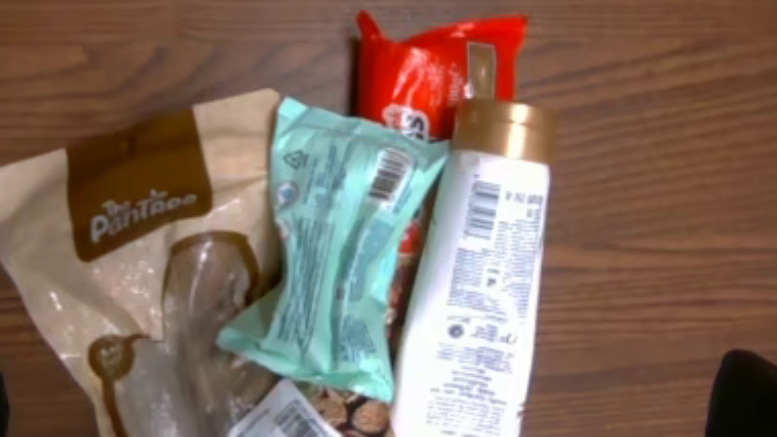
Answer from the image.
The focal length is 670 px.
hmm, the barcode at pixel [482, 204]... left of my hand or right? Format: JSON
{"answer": "right"}
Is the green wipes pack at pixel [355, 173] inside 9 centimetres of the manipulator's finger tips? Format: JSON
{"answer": false}
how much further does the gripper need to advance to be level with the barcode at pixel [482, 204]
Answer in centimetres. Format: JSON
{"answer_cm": 19.1}
